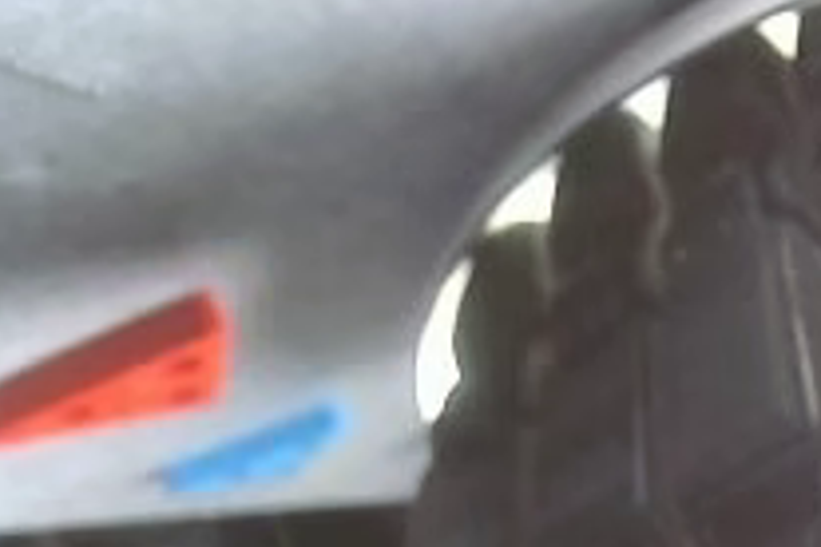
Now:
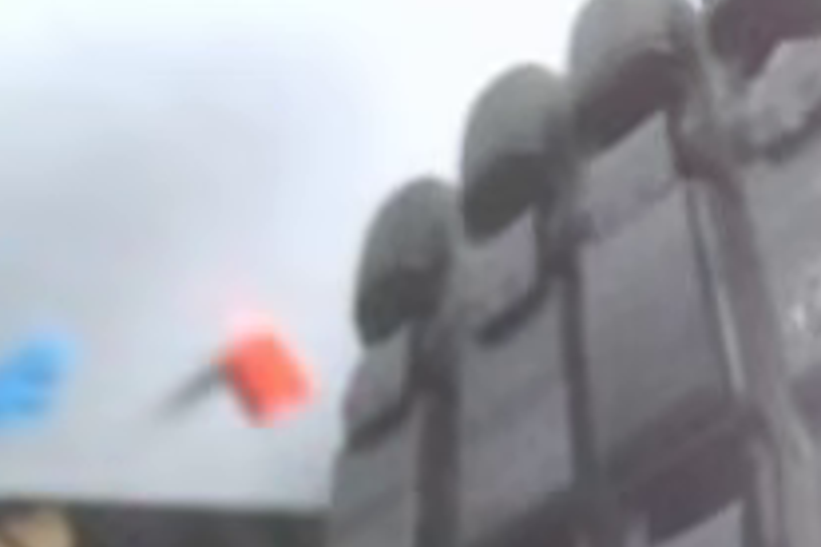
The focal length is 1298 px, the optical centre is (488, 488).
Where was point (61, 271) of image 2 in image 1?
[374, 370]
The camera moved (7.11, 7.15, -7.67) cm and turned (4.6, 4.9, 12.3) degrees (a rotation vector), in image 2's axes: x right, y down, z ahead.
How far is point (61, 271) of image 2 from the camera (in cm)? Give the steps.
In image 1: (374, 370)
Lens distortion: small
Corrected for the turn = (374, 370) rotated by (-4.6, -4.9, -12.3) degrees = (251, 512)
Shift in y = 512 − 271 = 241 px
Pixels from centre = 512 − 488 = 24 px
Depth = (focal length × move down − pixels from centre × move ahead) / shift = (1298 × 7.15 − 24 × (-7.67)) / 241 = (9280.7 − (-184.08)) / 241 = 9464.78 / 241 = 39.3 cm
